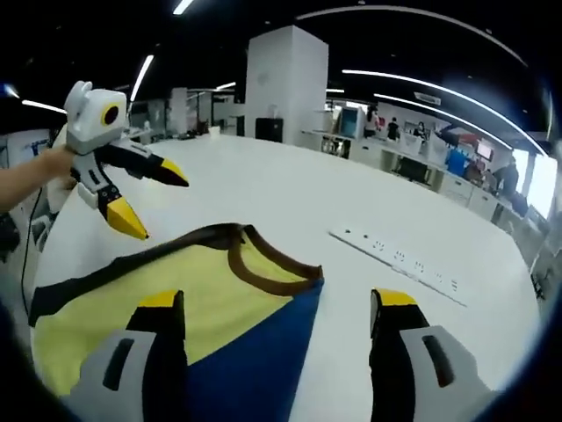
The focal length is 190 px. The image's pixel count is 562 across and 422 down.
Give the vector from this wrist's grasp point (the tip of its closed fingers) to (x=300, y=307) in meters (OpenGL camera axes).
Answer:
(0.013, -0.046, -0.049)

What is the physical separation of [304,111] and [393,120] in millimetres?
5346

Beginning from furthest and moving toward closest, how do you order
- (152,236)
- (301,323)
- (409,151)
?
1. (409,151)
2. (152,236)
3. (301,323)

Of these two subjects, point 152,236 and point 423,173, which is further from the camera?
point 423,173

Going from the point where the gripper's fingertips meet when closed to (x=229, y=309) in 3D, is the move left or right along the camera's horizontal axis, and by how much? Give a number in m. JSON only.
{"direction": "left", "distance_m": 0.062}

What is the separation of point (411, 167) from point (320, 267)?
3.026 meters

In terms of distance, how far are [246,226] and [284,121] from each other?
2.698 m

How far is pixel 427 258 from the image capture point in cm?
25.1

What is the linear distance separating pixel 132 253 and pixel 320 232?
0.324m

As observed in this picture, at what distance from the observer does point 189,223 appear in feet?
1.029

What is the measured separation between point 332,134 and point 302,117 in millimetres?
826

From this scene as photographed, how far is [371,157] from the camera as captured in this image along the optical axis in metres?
1.899

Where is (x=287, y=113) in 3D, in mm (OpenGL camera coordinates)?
(149, 1448, -2495)

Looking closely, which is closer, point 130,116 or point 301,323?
point 301,323

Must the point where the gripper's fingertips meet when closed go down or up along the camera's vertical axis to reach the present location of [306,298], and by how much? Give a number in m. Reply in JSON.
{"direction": "down", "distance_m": 0.040}

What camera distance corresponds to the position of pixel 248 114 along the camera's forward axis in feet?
9.819

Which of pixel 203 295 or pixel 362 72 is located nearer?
pixel 203 295

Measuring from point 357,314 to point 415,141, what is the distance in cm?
213.5

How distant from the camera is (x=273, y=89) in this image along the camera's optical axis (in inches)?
96.89

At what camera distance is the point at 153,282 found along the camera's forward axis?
17.7cm

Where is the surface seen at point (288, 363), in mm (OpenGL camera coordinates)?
(10, -134, -123)

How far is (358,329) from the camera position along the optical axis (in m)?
0.158

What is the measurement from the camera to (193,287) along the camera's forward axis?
192 mm

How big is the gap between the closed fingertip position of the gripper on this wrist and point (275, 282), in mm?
89

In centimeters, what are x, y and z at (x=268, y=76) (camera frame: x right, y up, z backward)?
(-14.9, 216.0, -242.2)

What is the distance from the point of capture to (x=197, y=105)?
5619 millimetres

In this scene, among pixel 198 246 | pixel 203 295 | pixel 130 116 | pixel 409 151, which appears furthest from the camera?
pixel 130 116
